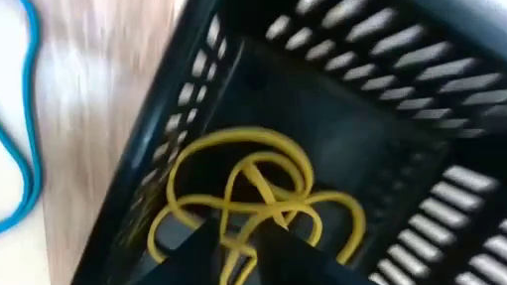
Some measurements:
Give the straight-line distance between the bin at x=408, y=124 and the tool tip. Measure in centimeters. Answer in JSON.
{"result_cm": 6.8}
